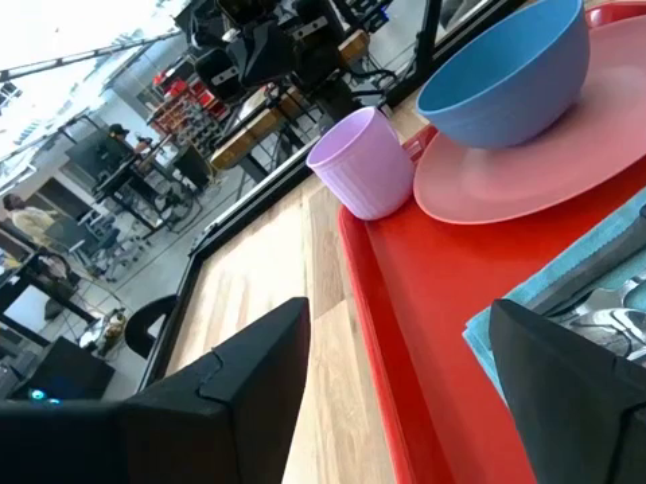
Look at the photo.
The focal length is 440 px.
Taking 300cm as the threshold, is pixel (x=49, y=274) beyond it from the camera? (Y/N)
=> Y
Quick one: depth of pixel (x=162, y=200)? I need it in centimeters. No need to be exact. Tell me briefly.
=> It's roughly 604cm from the lens.
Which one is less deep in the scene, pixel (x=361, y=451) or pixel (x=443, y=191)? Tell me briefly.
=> Pixel (x=361, y=451) sits closer.
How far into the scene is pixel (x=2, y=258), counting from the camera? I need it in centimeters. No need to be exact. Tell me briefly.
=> Close to 381cm.
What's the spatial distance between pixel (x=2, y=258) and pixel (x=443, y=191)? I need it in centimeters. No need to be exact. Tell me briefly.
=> Around 437cm.
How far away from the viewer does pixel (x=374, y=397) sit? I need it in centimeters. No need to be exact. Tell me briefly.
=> Maybe 30cm.
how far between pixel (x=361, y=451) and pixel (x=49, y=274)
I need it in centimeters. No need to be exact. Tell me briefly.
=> Just about 508cm.
